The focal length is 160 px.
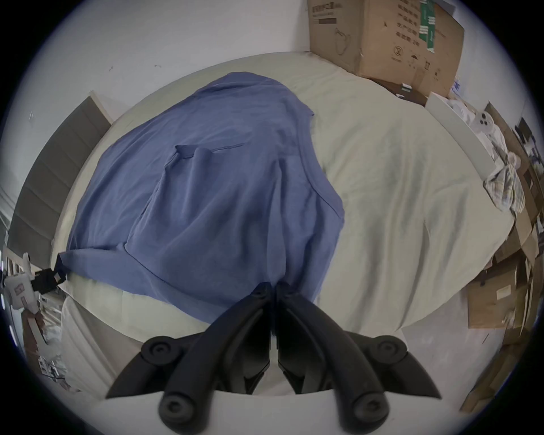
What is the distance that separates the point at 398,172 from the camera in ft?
0.48

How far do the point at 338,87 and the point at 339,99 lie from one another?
8.7 cm

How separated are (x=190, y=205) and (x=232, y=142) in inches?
4.25

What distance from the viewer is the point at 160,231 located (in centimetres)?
18.0

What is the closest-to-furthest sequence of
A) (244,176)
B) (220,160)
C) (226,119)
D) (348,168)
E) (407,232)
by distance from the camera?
(407,232), (348,168), (244,176), (220,160), (226,119)

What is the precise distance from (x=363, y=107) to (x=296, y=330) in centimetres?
33.4

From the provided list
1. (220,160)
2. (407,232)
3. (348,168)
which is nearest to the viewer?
(407,232)

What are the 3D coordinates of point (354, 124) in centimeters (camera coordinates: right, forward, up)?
(12.1, 19.1, 13.7)

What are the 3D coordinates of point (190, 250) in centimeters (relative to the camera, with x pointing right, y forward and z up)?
(-9.2, 16.4, -3.7)

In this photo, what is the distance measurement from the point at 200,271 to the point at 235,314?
107 millimetres

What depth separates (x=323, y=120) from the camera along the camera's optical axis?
199 mm

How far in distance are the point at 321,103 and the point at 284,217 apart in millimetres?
220

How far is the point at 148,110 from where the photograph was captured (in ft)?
1.26

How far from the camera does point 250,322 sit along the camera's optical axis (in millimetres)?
67

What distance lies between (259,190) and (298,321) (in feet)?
0.43

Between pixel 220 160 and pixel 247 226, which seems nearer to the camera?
pixel 247 226

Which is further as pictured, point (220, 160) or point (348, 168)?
point (220, 160)

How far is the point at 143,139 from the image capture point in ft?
0.92

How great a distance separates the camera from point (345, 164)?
0.16 meters

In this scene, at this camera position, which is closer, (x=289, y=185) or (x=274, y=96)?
(x=289, y=185)

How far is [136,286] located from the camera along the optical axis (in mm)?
166

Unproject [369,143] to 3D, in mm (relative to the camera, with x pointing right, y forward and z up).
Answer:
(128, 171, 97)

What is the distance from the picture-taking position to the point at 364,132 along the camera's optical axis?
0.18m
